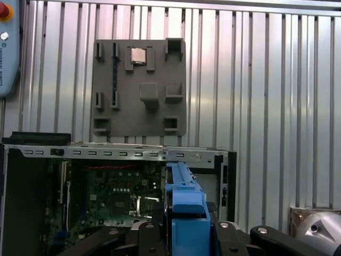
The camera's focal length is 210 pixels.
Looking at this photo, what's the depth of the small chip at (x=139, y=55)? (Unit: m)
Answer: Approximately 0.467 m.
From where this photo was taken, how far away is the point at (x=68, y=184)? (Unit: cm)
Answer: Depth: 38.9 cm.
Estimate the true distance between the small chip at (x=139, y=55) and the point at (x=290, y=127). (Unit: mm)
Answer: Around 385 mm, point to point.
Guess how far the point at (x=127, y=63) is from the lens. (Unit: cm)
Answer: Somewhere near 46.6 cm.
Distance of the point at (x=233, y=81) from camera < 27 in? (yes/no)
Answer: yes
